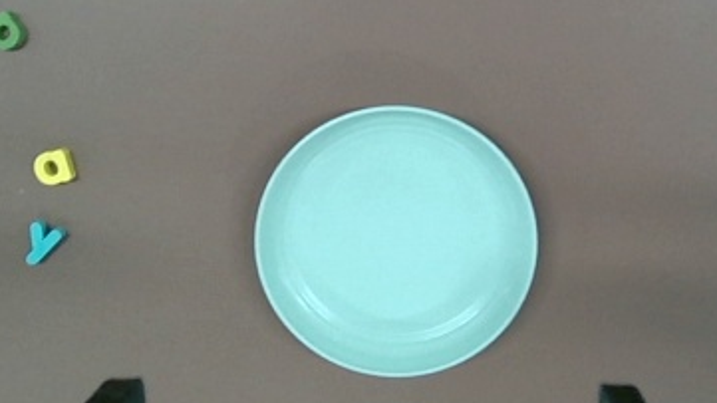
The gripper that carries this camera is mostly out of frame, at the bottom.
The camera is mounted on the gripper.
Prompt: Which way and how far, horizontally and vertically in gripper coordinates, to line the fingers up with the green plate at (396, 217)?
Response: left by 1.0 cm and down by 5.5 cm

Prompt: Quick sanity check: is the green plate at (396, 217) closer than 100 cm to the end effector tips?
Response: yes

